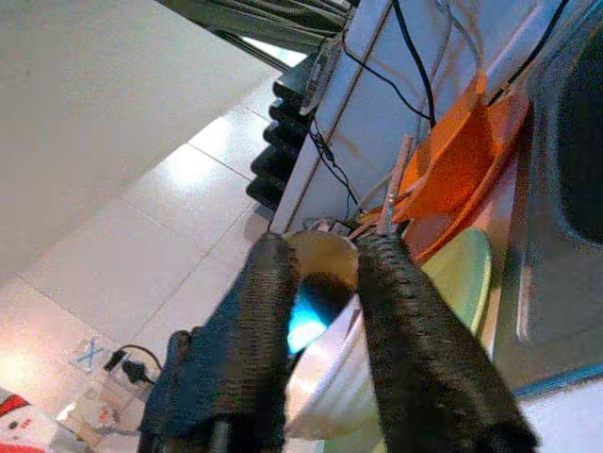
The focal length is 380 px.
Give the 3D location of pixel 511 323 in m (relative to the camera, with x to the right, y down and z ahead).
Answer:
(0.122, 0.059, 0.216)

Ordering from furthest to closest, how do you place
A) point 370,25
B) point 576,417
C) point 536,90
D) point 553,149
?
point 370,25, point 536,90, point 553,149, point 576,417

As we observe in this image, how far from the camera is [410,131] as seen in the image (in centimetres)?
58.9

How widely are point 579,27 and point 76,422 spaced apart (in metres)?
0.892

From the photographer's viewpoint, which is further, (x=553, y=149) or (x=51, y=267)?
(x=51, y=267)

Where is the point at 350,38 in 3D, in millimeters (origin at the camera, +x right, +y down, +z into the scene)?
(71, -257, 532)

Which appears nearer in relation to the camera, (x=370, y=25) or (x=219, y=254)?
(x=370, y=25)

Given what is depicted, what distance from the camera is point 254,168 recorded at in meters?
0.917

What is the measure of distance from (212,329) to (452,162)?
34.3 cm

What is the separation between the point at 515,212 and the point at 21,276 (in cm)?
92.5

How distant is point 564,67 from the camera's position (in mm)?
351

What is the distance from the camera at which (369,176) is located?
2.260ft

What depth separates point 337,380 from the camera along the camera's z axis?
0.759ft

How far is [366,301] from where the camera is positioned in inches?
3.28

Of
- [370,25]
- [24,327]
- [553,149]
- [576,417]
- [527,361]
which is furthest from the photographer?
[24,327]

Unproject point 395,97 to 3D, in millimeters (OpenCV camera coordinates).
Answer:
(142, -183, 561)

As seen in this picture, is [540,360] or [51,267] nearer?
[540,360]

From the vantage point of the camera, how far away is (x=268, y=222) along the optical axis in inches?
39.45

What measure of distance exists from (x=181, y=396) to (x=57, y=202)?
1020 millimetres

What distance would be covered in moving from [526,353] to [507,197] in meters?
0.174

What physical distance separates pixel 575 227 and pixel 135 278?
83.0 centimetres

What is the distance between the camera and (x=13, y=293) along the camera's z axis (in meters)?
0.780

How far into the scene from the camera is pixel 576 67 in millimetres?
344
